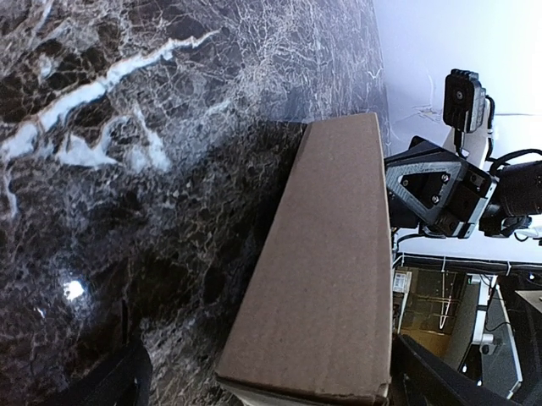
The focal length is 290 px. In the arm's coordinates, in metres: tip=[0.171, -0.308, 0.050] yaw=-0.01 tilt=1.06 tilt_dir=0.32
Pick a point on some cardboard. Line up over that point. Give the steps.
Cardboard: pixel (309, 342)
Spot straight below the gripper: (184, 324)
Error right in the picture ≈ -0.002 m
Error up in the picture ≈ 0.013 m (measured parallel to the ground, though from here the point appears below the landing spot)
Picture right, in the arm's axes = (cos(yaw), sin(yaw)) = (cos(-0.01), sin(-0.01)) = (1.000, -0.010)
Picture up, in the arm's axes = (-sin(yaw), cos(yaw)) = (0.010, 1.000)
Move = error right × picture right + error up × picture up = -0.002 × (1.000, -0.010) + 0.013 × (0.010, 1.000) = (-0.002, 0.013) m
New position = tip + move = (0.171, -0.308) + (-0.002, 0.013) = (0.169, -0.295) m
Distance to move = √((-0.002)² + 0.013²) = 0.013 m
Lined up to begin with (within 0.02 m)? 0.013 < 0.02, so yes
